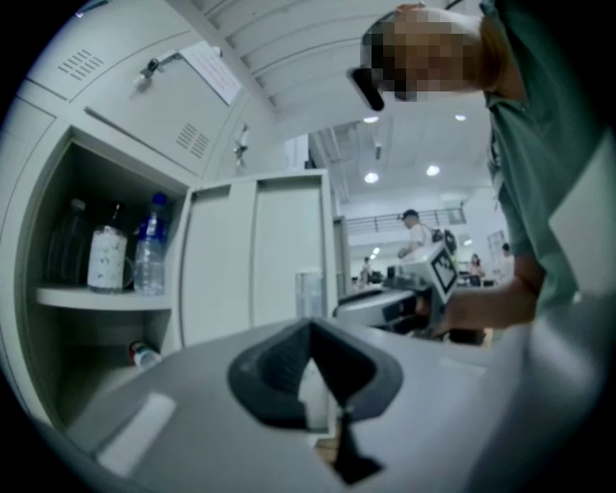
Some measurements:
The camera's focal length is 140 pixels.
Camera distance of the spot at x=404, y=330? In centimeters, please. Digits only.

15.6

Is the camera closer to the spot at x=269, y=218 than to the spot at x=376, y=216?

Yes

Work out how far the spot at x=289, y=247 is from the camera's viewpoint. In centimeters, please. Digits only.

20.5

what depth is the spot at x=368, y=123 at
In centimeters, please. Digits only.

325.3

